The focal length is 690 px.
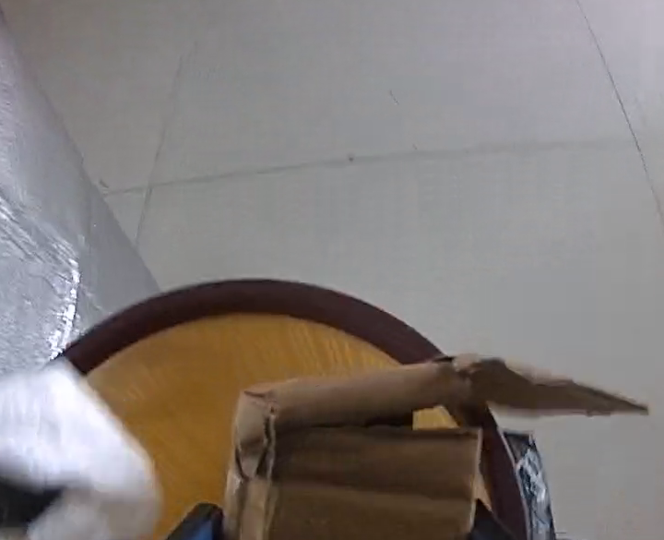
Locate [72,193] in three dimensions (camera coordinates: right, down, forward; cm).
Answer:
(-22.9, -7.2, 57.9)

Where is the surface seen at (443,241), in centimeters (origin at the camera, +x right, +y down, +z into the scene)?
(15.4, -4.1, 95.3)

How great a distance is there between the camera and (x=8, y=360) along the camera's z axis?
1.454 feet

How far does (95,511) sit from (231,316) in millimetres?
111

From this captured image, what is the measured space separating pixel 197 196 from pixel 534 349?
57.1cm

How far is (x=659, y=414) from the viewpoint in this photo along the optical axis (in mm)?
757

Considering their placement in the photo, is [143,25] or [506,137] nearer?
[506,137]

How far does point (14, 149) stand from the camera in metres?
0.493

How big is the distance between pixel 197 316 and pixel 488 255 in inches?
26.53

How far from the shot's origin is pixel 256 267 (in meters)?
0.978

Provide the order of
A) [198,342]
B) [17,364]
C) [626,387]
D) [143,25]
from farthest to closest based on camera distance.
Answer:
1. [143,25]
2. [626,387]
3. [17,364]
4. [198,342]

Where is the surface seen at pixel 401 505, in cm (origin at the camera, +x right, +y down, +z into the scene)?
(1.2, 4.0, 11.3)

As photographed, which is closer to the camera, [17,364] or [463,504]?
[463,504]

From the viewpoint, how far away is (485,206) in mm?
977

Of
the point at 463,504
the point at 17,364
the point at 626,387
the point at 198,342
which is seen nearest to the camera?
the point at 463,504

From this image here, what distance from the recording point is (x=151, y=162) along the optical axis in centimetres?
114.9

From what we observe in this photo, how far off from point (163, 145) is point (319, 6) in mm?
452

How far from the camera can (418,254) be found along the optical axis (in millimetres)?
948

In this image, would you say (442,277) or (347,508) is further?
(442,277)

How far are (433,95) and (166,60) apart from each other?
553 millimetres

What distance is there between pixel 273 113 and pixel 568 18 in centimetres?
59.2

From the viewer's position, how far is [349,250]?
0.970m

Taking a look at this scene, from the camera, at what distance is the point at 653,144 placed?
1.001 meters
